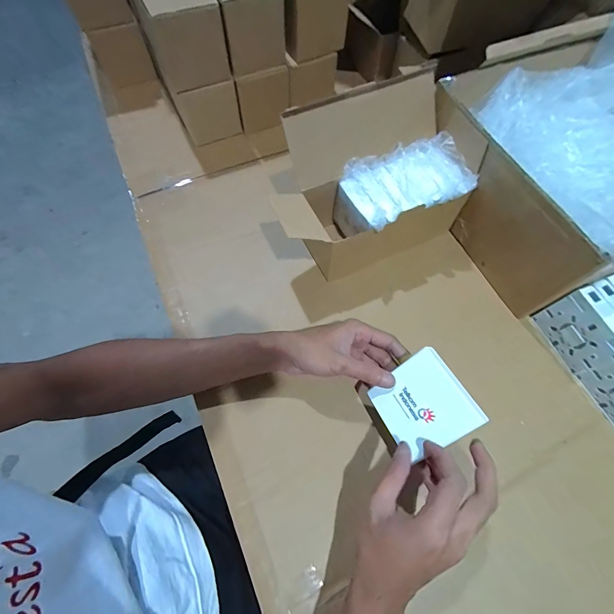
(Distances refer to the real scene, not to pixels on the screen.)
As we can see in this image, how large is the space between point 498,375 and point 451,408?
0.159 metres

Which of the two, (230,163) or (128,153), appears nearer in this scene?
(230,163)

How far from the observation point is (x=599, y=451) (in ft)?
1.263

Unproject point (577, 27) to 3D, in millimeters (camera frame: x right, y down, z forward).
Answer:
(361, -373, 430)

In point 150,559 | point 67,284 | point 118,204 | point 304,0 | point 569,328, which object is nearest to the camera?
point 150,559

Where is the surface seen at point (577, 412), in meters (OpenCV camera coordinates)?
(0.337, 0.132, 0.401)

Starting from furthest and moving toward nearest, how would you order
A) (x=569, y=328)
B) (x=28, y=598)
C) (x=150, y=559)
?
(x=569, y=328)
(x=150, y=559)
(x=28, y=598)

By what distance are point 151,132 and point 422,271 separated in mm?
636

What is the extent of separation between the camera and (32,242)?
1425 mm

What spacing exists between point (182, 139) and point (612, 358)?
2.782 ft

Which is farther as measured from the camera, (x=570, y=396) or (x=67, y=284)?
(x=67, y=284)

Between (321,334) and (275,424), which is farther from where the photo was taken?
(275,424)

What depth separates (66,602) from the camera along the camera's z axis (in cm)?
25.0

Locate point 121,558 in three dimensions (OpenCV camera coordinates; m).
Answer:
(-0.192, 0.260, 0.333)

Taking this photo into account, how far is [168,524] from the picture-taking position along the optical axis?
15.52 inches

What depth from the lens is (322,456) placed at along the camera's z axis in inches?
14.96

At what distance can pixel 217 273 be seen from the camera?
48.4 cm

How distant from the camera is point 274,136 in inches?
23.51

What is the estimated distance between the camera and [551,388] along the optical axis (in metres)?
0.413

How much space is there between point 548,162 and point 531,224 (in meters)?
0.071

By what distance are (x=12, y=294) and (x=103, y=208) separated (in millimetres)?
530

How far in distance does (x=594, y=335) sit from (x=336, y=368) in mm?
308

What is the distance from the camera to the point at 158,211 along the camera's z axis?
53.3cm
